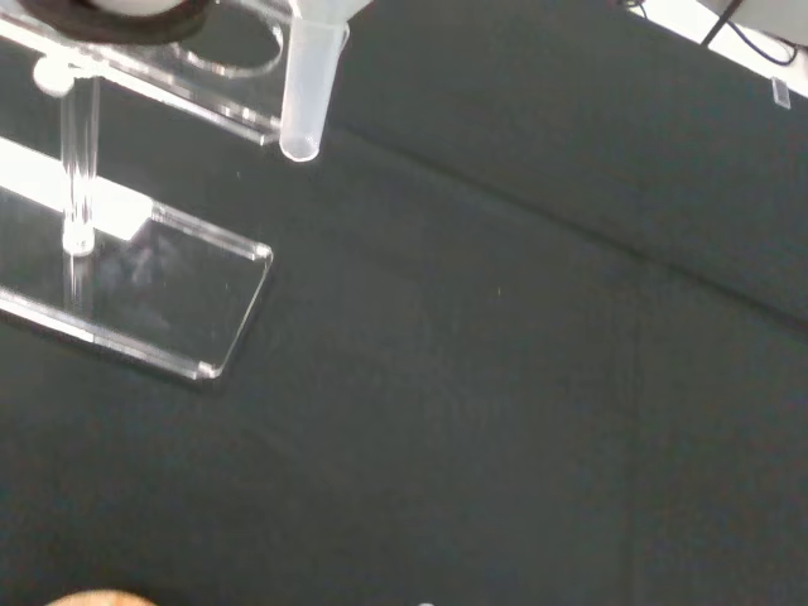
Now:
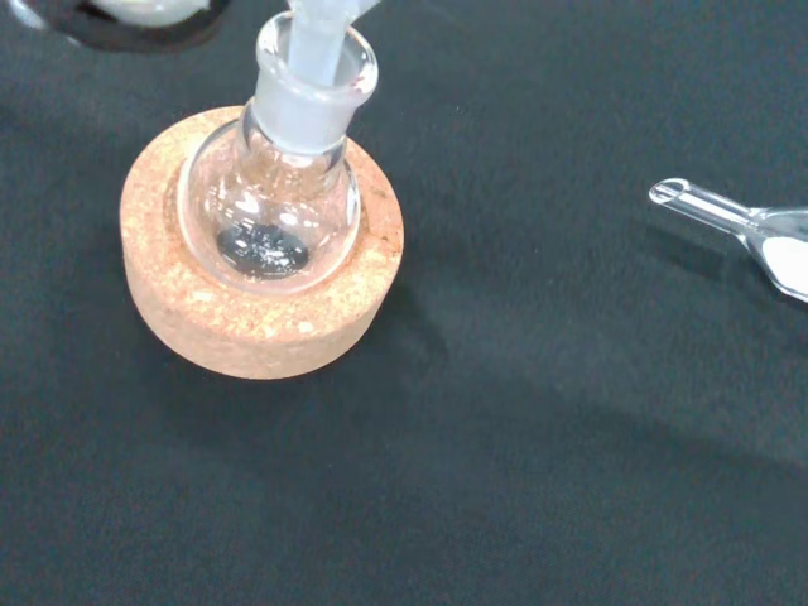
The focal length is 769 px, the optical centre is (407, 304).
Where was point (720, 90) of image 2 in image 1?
[494, 498]
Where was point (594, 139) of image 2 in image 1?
[381, 558]
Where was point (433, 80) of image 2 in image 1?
[258, 512]
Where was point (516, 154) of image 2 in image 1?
[315, 579]
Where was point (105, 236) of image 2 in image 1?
out of view
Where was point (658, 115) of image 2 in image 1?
[439, 528]
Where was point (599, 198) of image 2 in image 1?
out of view
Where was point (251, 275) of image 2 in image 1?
out of view
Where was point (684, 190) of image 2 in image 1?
out of view
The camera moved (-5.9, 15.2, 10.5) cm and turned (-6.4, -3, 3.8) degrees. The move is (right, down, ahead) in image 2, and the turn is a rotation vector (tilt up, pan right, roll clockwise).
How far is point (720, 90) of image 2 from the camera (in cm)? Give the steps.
In image 1: (494, 498)
Lens distortion: small
Without the rotation = (494, 498) rotated by (6.4, 3, -3.8) degrees = (543, 403)
Parallax in y = 403 − 90 = 313 px
Pixels from centre = 403 − 304 = 99 px
Depth = (focal length × move down − pixels from centre × move ahead) ÷ parallax = (769 × 15.2 − 99 × 10.5) ÷ 313 = (11688.8 − 1039.5) ÷ 313 = 10649.3 ÷ 313 = 34.0 cm
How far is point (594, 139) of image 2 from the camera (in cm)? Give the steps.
In image 1: (381, 558)
Lens distortion: small
Without the rotation = (381, 558) rotated by (6.4, 3, -3.8) degrees = (435, 466)
Parallax in y = 466 − 139 = 327 px
Pixels from centre = 466 − 304 = 162 px
Depth = (focal length × move down − pixels from centre × move ahead) ÷ parallax = (769 × 15.2 − 162 × 10.5) ÷ 327 = (11688.8 − 1701) ÷ 327 = 9987.8 ÷ 327 = 30.5 cm
